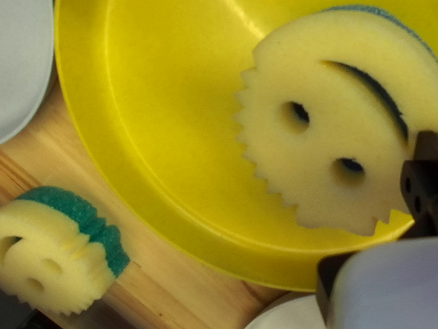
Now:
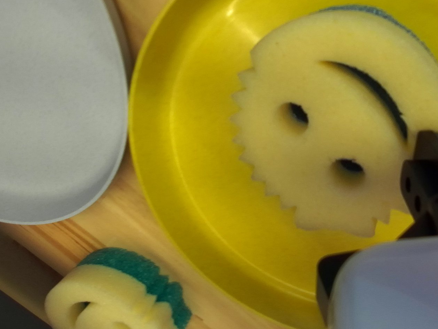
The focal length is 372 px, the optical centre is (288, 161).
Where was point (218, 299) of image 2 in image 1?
[156, 245]
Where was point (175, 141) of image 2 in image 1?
[110, 70]
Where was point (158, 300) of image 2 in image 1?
[91, 240]
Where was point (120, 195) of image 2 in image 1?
[55, 128]
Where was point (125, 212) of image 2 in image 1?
[61, 147]
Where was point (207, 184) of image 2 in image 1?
[143, 118]
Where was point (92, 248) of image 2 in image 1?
[28, 187]
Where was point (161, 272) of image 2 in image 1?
[98, 215]
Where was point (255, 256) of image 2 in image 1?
[191, 199]
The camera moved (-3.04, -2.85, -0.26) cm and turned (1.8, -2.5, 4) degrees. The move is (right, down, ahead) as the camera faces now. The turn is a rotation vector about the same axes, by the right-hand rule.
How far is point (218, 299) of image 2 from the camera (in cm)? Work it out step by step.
Match in image 1: (156, 245)
Lens distortion: small
Without the rotation = (156, 245) rotated by (-1.8, 2.5, -4) degrees = (180, 265)
Disparity in x = 180 - 218 = -38 px
Pixels from centre = 180 - 288 = -108 px
Depth = (focal length × move right - pixels from centre × move ahead) / disparity = (372 × (-3.04) - (-108) × (-0.26)) / (-38) = (-1130.88 - 28.08) / (-38) = -1158.96 / (-38) = 30.5 cm
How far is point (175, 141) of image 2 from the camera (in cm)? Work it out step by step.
Match in image 1: (110, 70)
Lens distortion: small
Without the rotation = (110, 70) rotated by (-1.8, 2.5, -4) degrees = (125, 96)
Disparity in x = 125 - 175 = -50 px
Pixels from centre = 125 - 288 = -163 px
Depth = (focal length × move right - pixels from centre × move ahead) / disparity = (372 × (-3.04) - (-163) × (-0.26)) / (-50) = (-1130.88 - 42.38) / (-50) = -1173.26 / (-50) = 23.5 cm
